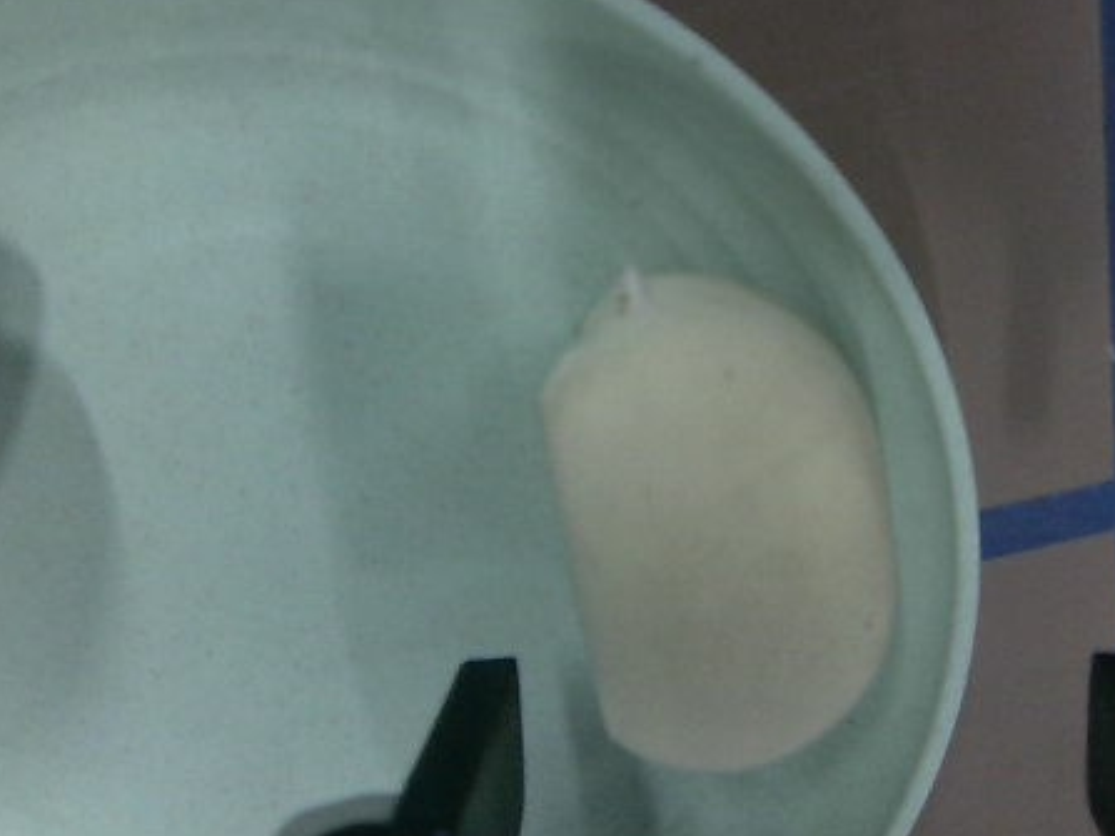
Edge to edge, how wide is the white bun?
4.4 cm

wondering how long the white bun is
6.6 cm

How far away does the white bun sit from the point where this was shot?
14.6 cm

